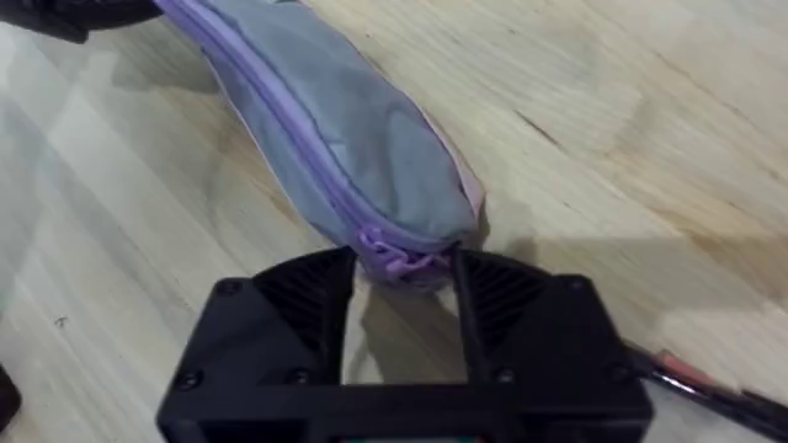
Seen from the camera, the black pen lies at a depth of 20.3 cm.
